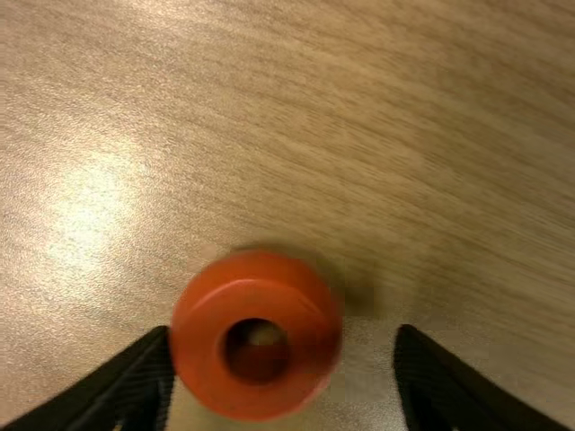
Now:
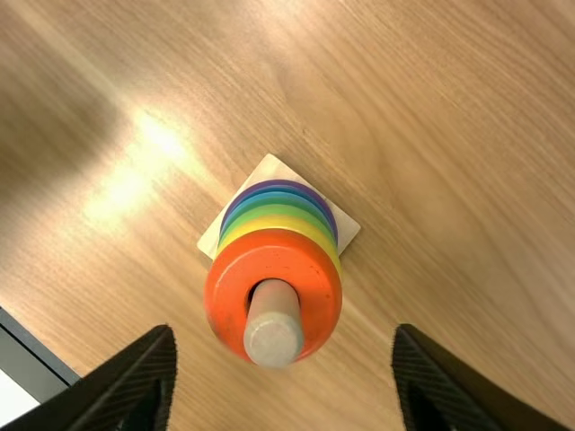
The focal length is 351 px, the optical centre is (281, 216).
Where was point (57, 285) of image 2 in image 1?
out of view
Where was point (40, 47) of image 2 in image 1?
out of view
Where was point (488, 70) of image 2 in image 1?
[196, 42]
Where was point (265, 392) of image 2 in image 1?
out of view
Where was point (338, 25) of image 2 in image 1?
out of view
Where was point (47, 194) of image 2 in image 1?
out of view
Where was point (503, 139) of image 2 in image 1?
[318, 205]
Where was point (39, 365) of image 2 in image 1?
out of view
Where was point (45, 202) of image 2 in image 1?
out of view
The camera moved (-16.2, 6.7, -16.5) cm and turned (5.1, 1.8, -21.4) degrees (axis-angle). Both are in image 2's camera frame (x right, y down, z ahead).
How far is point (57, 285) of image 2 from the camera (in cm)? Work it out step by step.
Match in image 1: out of view, so can't triangulate
Estimated depth ≈ 26.3 cm
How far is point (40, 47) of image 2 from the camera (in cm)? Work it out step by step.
Match in image 1: out of view, so can't triangulate
Estimated depth ≈ 24.9 cm
